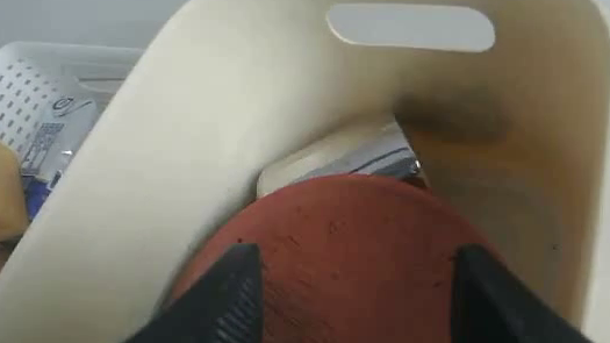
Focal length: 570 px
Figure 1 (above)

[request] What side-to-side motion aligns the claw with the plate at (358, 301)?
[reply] The TCP must translate sideways to align with the plate at (358, 301), by 2mm right.
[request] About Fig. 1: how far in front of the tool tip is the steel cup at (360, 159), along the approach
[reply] The axial distance from the jaws to the steel cup at (360, 159) is 133mm.
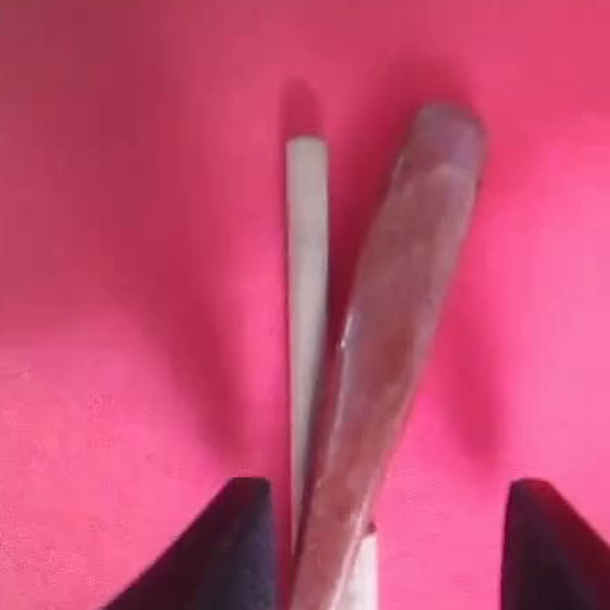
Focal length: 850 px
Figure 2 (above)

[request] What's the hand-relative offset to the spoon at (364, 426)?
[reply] For the jaws to reach the spoon at (364, 426), they need to travel 3mm left, 11mm up and 10mm forward.
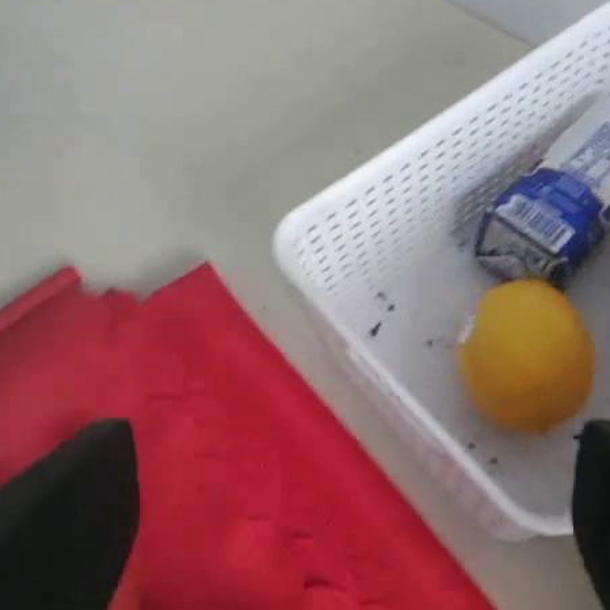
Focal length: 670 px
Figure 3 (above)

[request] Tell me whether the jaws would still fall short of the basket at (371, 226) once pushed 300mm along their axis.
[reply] No
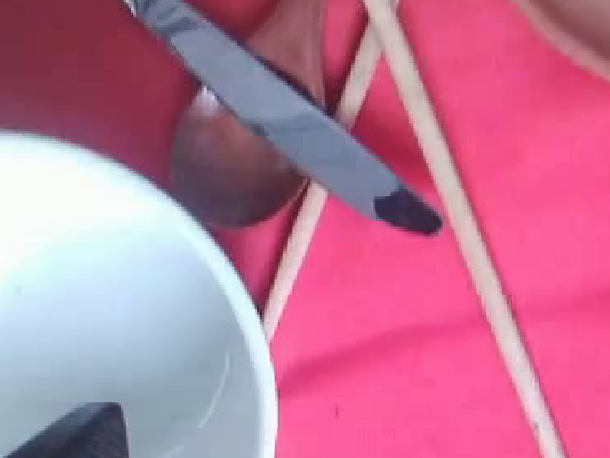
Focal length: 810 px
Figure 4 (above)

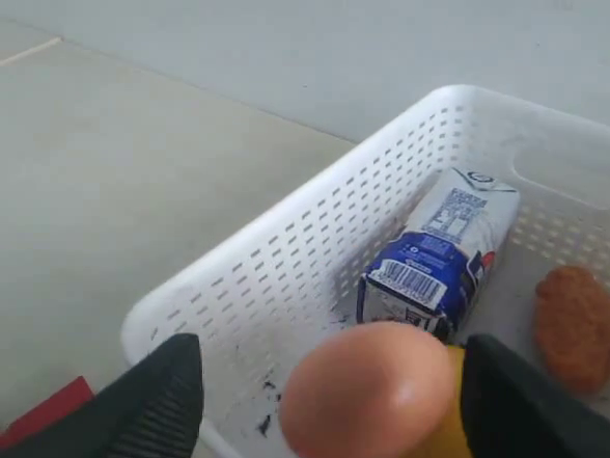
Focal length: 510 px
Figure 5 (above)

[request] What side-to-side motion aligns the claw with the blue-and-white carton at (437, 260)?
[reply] Compared with the fingertips, the blue-and-white carton at (437, 260) sits off to the side by 50mm right.
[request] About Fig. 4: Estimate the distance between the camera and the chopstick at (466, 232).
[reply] The estimated depth of the chopstick at (466, 232) from the camera is 229mm.
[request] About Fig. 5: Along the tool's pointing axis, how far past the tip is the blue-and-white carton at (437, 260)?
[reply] Projected onto the approach axis, the distance from the fingertips to the blue-and-white carton at (437, 260) comes to 109mm.
